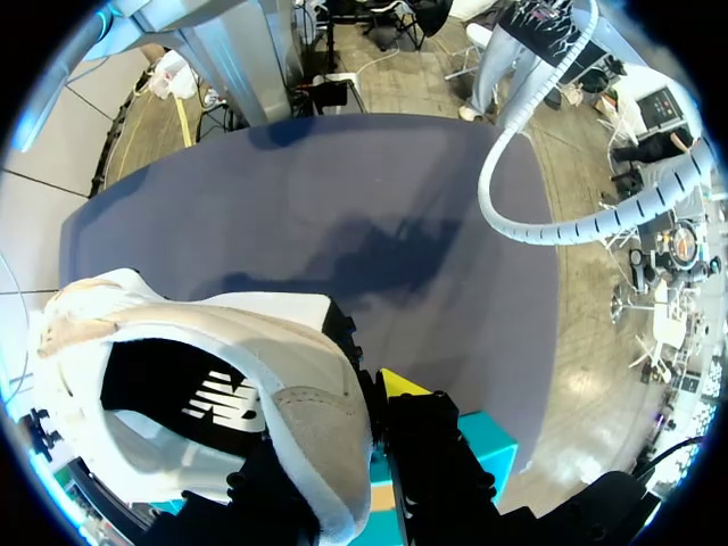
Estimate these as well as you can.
Depth to the spot at pixel x=350, y=130, please.
40.7 centimetres
Is the spot at pixel x=485, y=101 farther from the camera than the spot at pixel x=361, y=309, or is it the other way around?
The spot at pixel x=485, y=101
Camera-to-spot at pixel x=545, y=356 range?
43.8 centimetres
